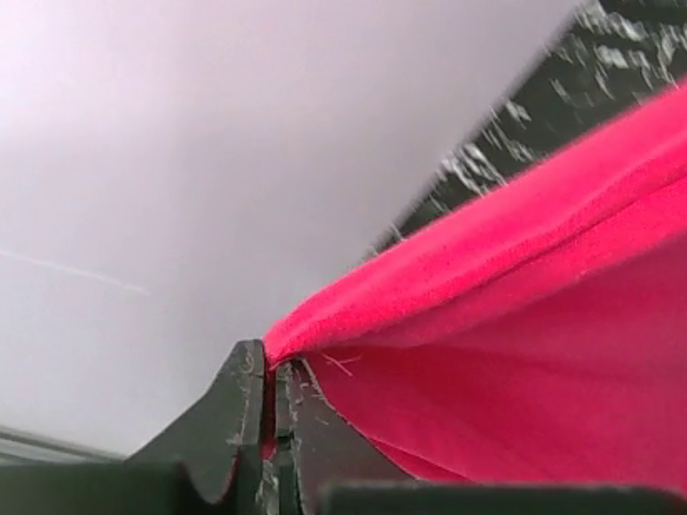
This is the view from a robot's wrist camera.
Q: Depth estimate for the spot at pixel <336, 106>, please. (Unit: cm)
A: 68.5cm or so.
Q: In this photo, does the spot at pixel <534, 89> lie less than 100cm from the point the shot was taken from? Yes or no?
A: Yes
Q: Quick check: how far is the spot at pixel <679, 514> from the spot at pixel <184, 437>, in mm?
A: Around 66mm.
